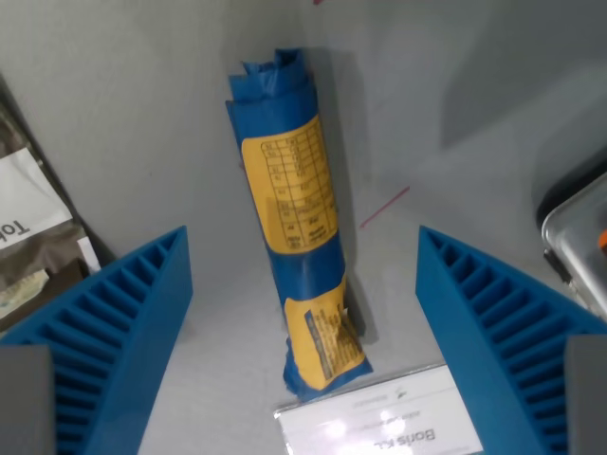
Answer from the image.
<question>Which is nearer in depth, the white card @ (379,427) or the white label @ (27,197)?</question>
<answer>white label</answer>
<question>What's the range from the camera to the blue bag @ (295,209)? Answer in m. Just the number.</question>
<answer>0.224</answer>
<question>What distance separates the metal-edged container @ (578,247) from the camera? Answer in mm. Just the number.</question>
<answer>246</answer>
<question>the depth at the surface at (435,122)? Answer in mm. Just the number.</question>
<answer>245</answer>
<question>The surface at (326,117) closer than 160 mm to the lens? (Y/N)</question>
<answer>N</answer>
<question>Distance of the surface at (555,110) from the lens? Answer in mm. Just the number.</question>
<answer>244</answer>
